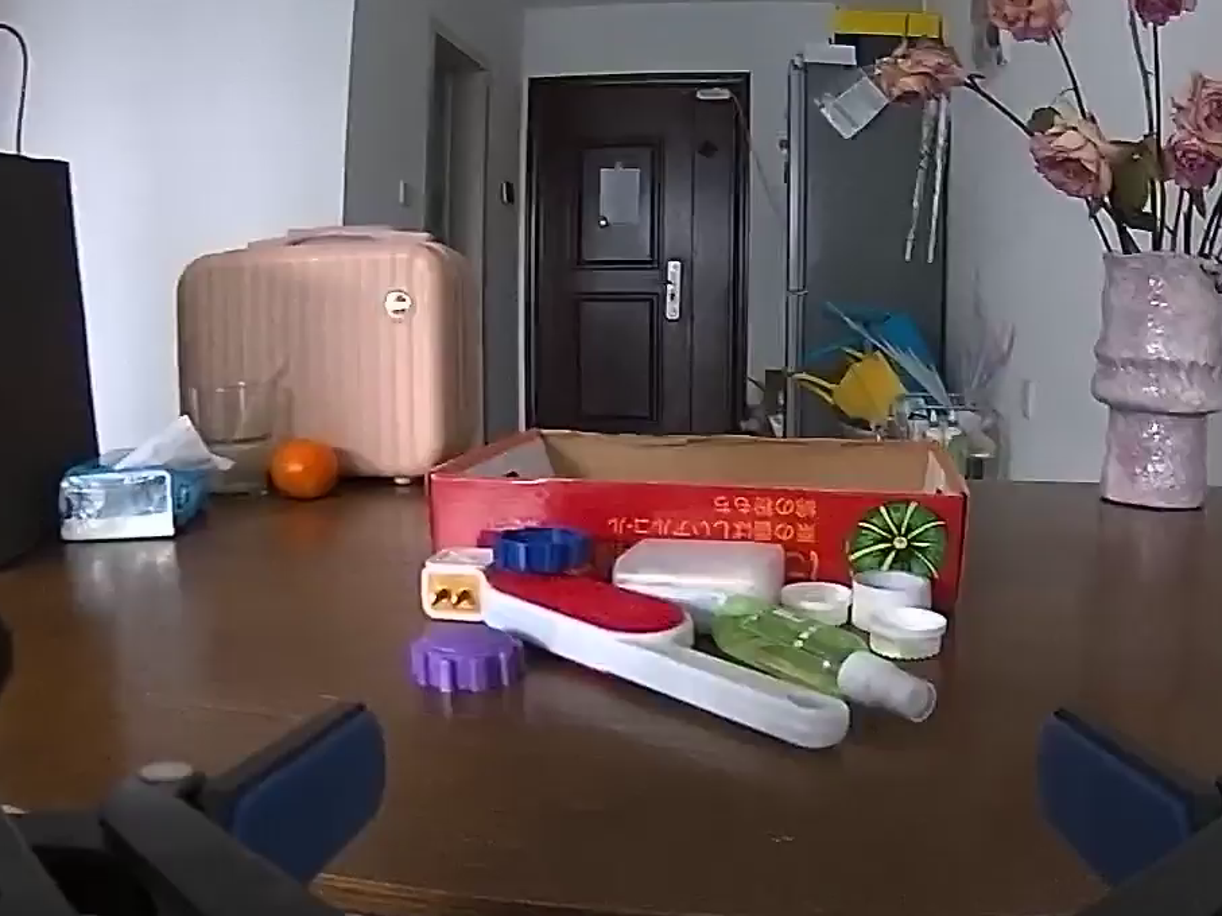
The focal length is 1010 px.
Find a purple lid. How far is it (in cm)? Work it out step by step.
Position in the image: (460, 656)
Edges: (408, 656), (522, 656)
Size in pixels = 522 − 408 = 114 px
Real size ≈ 5.3 cm
Depth = focal length × real size / size in pixels = 1010 × 5.3 / 114 = 47.0 cm
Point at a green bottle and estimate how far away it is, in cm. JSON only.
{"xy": [819, 656], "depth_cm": 42.2}
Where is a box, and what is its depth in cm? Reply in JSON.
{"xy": [887, 504], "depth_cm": 55.0}
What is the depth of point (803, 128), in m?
3.226
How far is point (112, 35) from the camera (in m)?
2.808
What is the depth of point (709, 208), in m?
4.922
